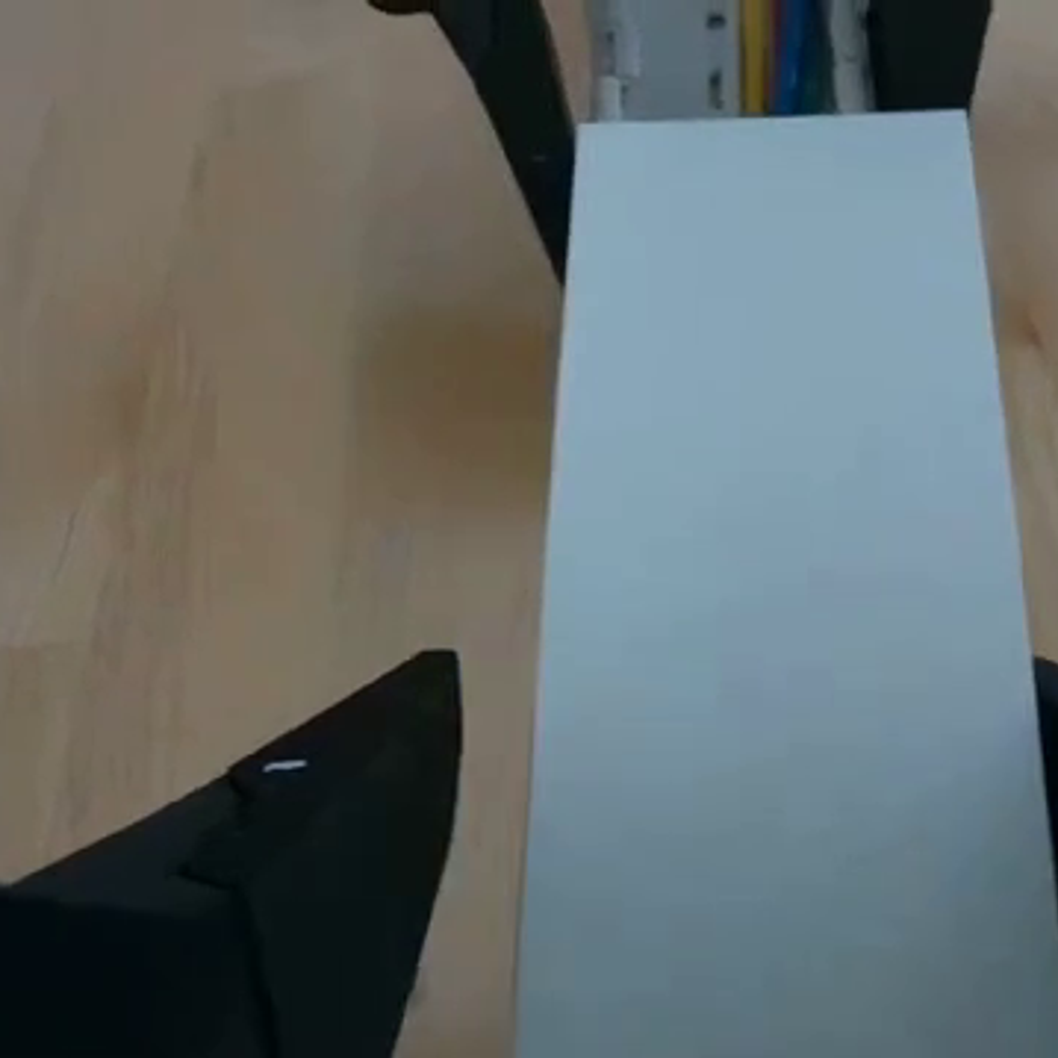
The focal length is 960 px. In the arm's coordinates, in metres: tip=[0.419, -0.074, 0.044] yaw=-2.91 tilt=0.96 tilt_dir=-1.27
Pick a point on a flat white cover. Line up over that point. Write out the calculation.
Flat white cover: at (785, 531)
Where the gripper would land: (725, 697)
Error right in the image ≈ 0.007 m
Error up in the image ≈ 0.007 m
Image right, in the arm's axes = (cos(yaw), sin(yaw)) = (cos(-2.91), sin(-2.91)) = (-0.973, -0.230)
Image up, in the arm's axes = (-sin(yaw), cos(yaw)) = (0.230, -0.973)
Move = error right × image right + error up × image up = 0.007 × (-0.973, -0.230) + 0.007 × (0.230, -0.973) = (-0.005, -0.008) m
Goal = tip + move = (0.419, -0.074) + (-0.005, -0.008) = (0.414, -0.082) m
Length of the move = √((-0.005)² + (-0.008)²) = 0.009 m
Lined up before the move (within 0.02 m)? 0.009 < 0.02, so yes
